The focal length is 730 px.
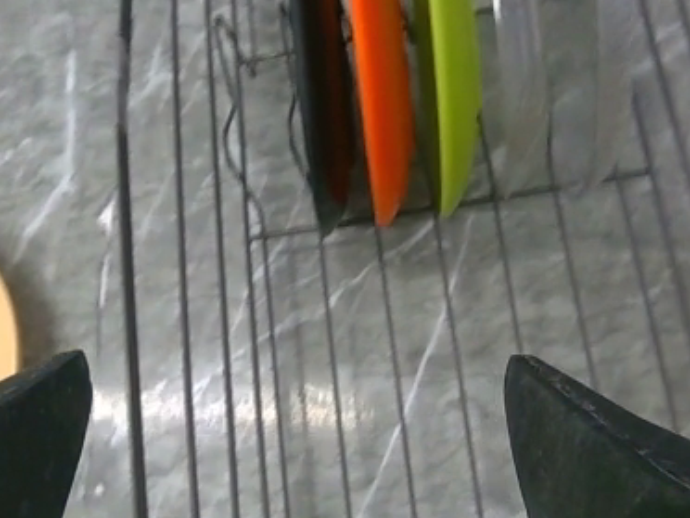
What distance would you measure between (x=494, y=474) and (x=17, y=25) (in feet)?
1.400

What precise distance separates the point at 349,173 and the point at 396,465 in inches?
5.83

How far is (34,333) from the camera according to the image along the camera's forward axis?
0.429 meters

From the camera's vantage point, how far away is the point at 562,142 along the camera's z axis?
1.262 feet

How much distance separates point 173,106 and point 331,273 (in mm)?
152

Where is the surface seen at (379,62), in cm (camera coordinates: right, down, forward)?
(1.3, -7.4, 27.9)

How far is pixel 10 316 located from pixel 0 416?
0.332 meters

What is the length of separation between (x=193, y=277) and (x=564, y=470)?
32.8 cm

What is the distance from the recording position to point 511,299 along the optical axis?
1.238ft

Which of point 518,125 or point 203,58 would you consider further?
point 203,58

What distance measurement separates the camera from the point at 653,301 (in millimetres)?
364

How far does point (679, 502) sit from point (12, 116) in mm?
491

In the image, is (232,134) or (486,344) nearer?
(486,344)

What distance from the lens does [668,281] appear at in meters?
0.366

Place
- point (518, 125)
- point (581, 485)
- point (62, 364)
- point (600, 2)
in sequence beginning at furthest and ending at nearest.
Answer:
point (518, 125) > point (600, 2) > point (62, 364) > point (581, 485)

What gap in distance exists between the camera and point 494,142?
400 millimetres

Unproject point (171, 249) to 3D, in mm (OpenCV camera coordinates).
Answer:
(-102, -5, 426)

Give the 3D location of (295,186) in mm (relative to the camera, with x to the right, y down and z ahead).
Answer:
(-28, -41, 421)

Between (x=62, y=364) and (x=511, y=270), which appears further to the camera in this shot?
(x=511, y=270)

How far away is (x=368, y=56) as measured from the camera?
0.906 ft

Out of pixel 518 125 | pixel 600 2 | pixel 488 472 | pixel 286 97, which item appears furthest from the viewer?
pixel 286 97

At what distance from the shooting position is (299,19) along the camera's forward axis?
281mm

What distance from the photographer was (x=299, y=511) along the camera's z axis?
0.369 metres
